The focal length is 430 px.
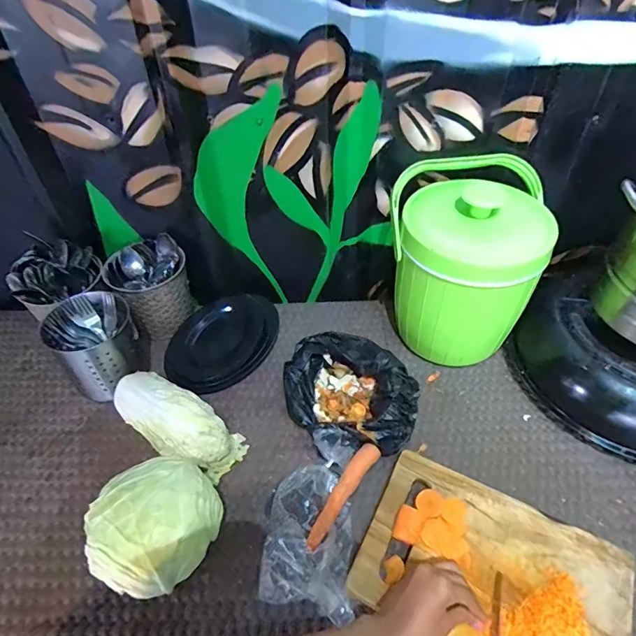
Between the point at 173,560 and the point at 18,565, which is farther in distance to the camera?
the point at 18,565

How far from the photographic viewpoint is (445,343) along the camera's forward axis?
0.676 metres

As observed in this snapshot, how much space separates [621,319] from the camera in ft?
2.071

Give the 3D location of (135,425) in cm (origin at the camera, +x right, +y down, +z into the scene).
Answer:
(-26.0, 15.4, 61.3)

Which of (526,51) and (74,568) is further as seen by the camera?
(526,51)

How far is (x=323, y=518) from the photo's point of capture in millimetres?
556

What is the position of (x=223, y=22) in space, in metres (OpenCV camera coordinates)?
(-0.129, -0.403, 0.585)

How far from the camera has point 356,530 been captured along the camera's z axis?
56.3 centimetres

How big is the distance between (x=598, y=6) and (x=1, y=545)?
1.059 m

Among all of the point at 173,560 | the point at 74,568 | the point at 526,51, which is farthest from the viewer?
the point at 526,51

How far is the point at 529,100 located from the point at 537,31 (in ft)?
0.280

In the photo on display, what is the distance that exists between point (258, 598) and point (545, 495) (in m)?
0.404

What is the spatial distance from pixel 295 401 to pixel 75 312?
39.0 centimetres

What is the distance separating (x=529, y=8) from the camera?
0.563 meters

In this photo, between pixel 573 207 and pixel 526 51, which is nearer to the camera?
pixel 526 51

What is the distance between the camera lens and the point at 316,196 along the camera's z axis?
2.424 feet

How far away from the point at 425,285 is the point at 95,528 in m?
0.520

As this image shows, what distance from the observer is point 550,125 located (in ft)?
2.204

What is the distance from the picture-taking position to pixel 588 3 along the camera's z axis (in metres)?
0.563

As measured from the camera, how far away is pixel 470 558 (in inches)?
20.64

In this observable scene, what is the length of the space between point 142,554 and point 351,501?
0.264 m

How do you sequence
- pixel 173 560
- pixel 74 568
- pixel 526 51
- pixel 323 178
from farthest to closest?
1. pixel 323 178
2. pixel 526 51
3. pixel 74 568
4. pixel 173 560

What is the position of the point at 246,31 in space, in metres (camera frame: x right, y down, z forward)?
(-0.099, -0.395, 0.592)
